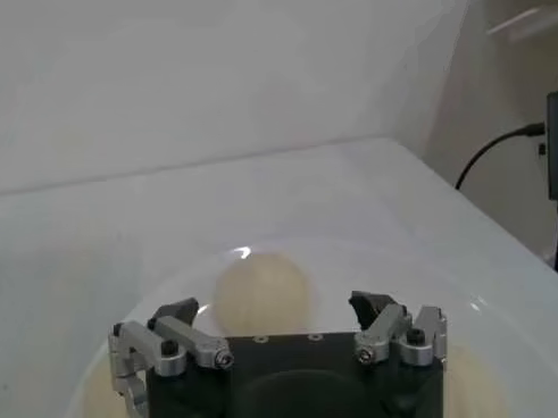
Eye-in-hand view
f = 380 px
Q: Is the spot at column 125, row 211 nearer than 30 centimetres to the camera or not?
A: no
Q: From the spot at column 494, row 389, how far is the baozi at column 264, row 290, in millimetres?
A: 190 millimetres
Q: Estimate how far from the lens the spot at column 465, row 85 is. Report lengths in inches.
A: 25.6 inches
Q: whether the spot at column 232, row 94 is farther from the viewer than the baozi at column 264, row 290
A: yes
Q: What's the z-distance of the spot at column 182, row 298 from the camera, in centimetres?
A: 33.5 centimetres
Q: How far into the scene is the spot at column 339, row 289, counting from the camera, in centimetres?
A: 34.9 centimetres
